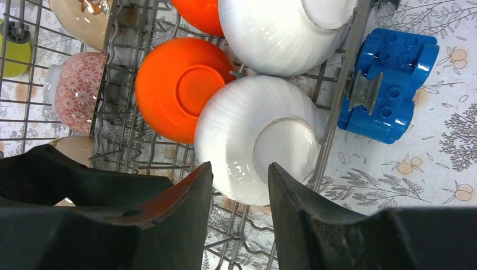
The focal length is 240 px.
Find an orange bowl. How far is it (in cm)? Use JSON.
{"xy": [186, 67], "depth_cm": 20.8}
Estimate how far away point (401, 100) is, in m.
0.193
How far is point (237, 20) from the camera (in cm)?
17.9
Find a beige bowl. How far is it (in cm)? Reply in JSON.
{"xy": [81, 15], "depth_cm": 26.9}
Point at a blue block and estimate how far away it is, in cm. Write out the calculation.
Pixel: (398, 53)
Endpoints: (370, 137), (405, 32)
Span in pixels = sqrt((405 - 370)^2 + (137 - 32)^2) = 111 px
Physical span: about 9.5 cm
Distance from the camera = focal length * physical span / span in pixels = 240 * 9.5 / 111 = 20.5 cm
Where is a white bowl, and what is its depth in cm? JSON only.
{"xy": [260, 127], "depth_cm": 17.0}
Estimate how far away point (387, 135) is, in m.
0.204
